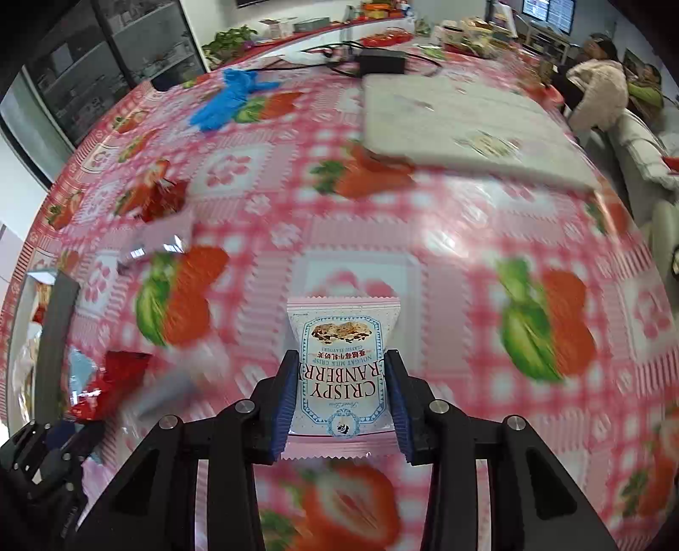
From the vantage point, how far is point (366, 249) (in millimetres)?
152

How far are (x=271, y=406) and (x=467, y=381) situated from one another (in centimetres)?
9.7

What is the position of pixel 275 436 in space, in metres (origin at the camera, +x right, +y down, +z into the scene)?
(-0.019, 0.042, 0.066)

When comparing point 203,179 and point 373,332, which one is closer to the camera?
point 373,332

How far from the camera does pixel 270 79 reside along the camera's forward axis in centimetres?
28.9

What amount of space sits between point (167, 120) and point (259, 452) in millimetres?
484

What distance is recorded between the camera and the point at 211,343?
0.14m

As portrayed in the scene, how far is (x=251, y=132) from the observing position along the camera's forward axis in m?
0.22

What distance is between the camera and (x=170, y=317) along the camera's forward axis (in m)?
0.15

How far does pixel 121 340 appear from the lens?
5.71 inches

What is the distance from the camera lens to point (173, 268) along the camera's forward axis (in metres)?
0.16

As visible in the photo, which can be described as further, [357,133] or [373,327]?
[357,133]

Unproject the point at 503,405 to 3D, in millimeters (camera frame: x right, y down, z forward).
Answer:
(85, 61, 109)

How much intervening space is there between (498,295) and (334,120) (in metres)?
0.21

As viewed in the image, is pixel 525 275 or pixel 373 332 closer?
pixel 373 332

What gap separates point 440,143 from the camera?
17.4cm

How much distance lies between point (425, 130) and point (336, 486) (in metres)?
0.26

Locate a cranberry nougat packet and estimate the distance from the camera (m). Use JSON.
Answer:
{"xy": [342, 373], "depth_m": 0.101}
